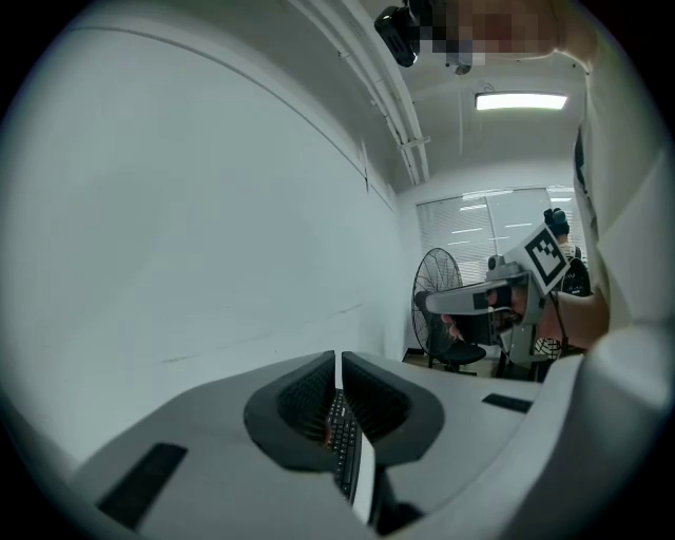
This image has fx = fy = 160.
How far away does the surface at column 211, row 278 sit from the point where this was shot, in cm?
34.2 cm
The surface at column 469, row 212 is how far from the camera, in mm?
1742 mm
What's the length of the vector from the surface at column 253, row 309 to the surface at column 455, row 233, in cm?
244.0 cm
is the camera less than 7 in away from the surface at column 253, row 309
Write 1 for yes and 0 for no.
0
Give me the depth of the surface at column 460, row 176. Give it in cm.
172.8 cm
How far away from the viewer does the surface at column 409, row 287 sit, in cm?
217.0 cm
